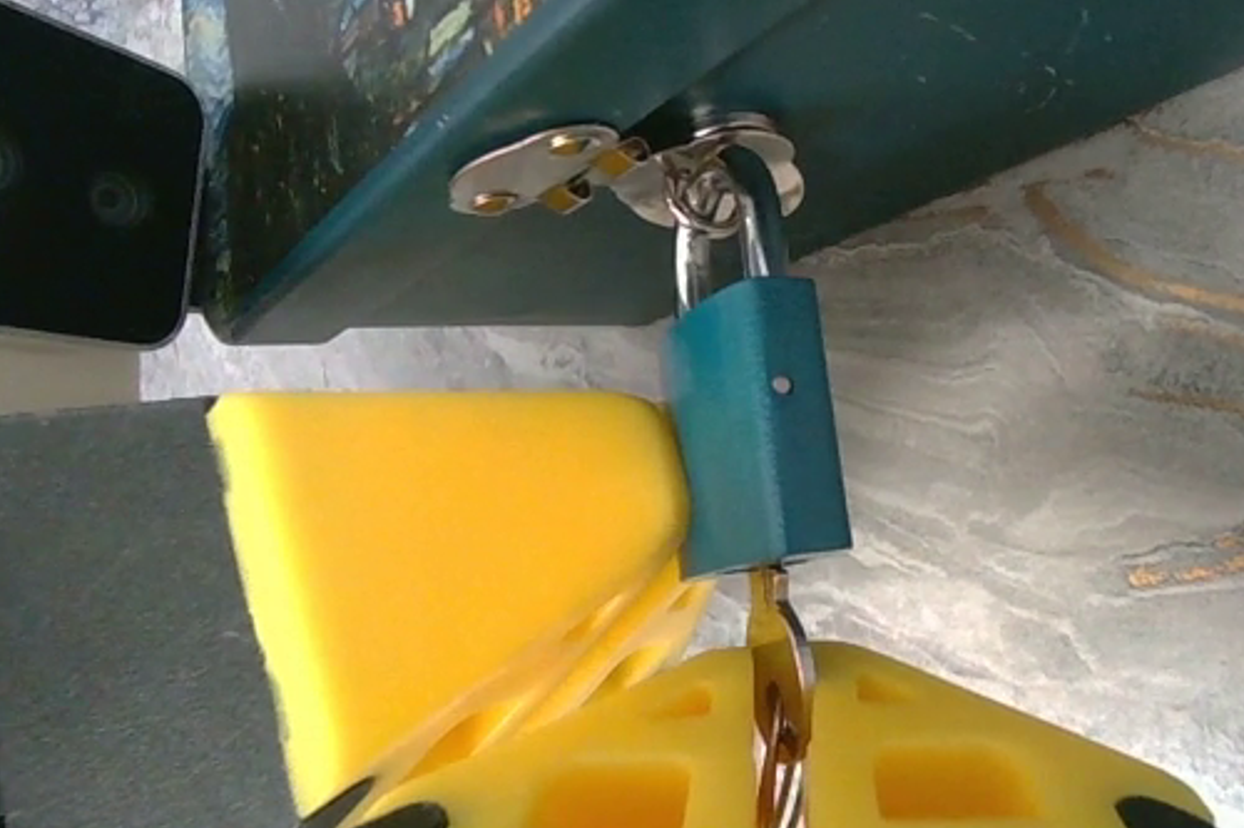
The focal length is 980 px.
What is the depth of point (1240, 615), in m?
0.11
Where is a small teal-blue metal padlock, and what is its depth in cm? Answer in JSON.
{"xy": [762, 431], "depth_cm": 8.2}
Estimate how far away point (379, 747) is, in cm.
7.2
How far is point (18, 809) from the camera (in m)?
0.08
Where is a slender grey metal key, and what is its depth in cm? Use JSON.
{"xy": [779, 665], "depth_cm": 8.4}
